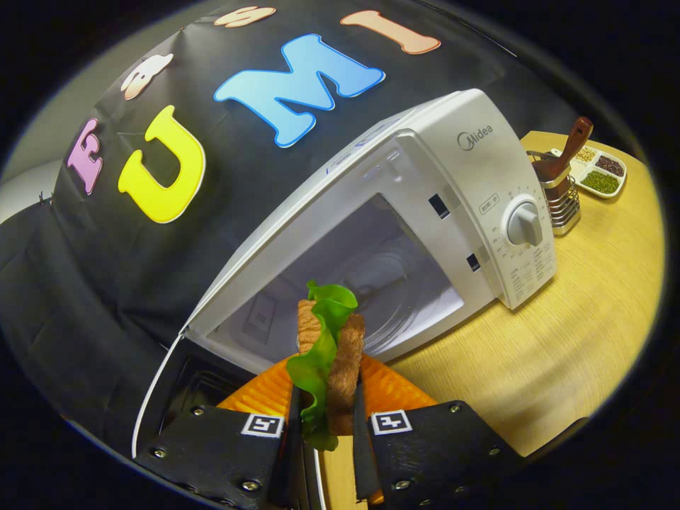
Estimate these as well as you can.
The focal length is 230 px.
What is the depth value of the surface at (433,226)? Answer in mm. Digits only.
159

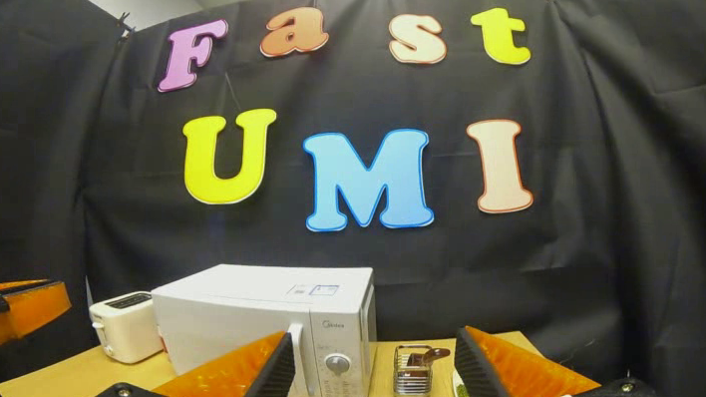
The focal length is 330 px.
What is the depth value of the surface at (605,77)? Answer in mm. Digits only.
700

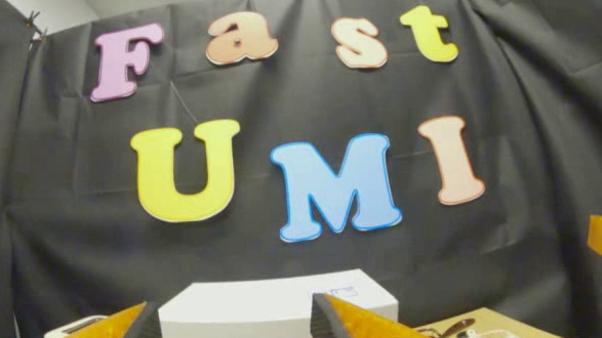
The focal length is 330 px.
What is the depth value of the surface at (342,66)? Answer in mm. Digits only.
1085

